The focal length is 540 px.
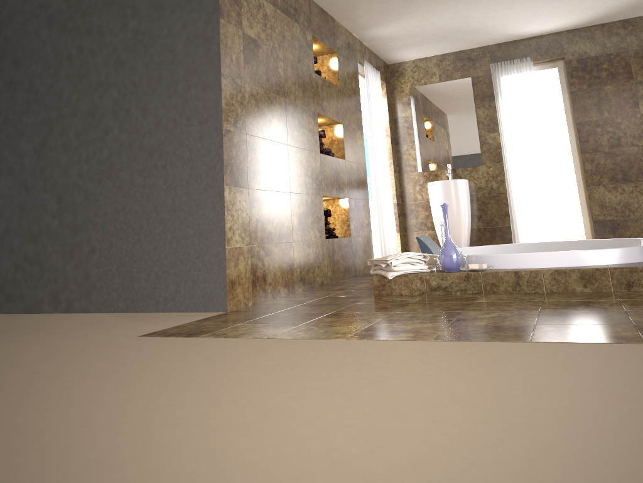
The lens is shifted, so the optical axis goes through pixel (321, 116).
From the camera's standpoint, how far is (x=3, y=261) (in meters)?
3.90

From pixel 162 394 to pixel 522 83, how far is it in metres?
5.68

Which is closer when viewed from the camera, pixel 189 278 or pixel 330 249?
pixel 189 278

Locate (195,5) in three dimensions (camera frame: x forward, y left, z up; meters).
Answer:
(3.57, 0.83, 0.73)

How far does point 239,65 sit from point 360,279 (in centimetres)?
221

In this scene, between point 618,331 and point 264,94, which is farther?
point 264,94

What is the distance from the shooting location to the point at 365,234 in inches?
210

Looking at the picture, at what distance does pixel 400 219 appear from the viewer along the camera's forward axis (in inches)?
258

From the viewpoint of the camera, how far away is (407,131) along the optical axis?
22.3 ft

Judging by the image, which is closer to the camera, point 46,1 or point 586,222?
point 46,1

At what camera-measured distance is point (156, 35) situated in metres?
3.67

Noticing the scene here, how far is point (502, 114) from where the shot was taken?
20.8 ft

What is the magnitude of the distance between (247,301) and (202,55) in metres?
1.56

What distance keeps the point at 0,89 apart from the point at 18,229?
1122 mm

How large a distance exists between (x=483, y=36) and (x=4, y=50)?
481 cm

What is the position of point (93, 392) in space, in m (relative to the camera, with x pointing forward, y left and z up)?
(1.53, 0.64, -0.78)

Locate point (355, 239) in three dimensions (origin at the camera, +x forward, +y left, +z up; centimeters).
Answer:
(507, -31, -115)

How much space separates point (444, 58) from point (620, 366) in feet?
18.2

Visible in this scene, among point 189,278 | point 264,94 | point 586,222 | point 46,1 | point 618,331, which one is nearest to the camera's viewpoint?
point 618,331

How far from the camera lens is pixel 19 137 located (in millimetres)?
4058

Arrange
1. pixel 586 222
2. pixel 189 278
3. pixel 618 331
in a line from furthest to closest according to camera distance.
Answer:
pixel 586 222, pixel 189 278, pixel 618 331

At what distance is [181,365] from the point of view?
180 centimetres

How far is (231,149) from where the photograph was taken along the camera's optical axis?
3.37 m
